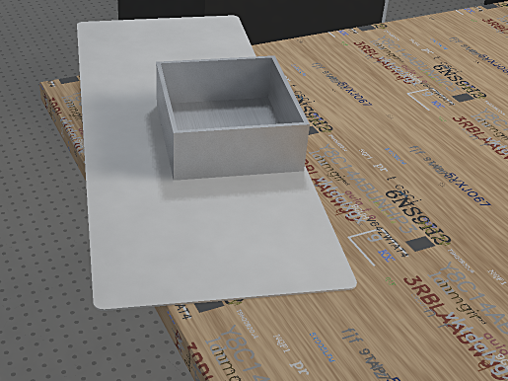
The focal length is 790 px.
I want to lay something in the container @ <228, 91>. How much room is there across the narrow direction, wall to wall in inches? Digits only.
5.3
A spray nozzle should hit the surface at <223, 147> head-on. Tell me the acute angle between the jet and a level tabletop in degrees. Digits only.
0
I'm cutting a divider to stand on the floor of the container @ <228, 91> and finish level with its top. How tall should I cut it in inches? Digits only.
2.1
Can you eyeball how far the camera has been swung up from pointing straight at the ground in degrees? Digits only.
55
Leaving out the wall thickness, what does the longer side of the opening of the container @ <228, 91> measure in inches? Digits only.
6.0
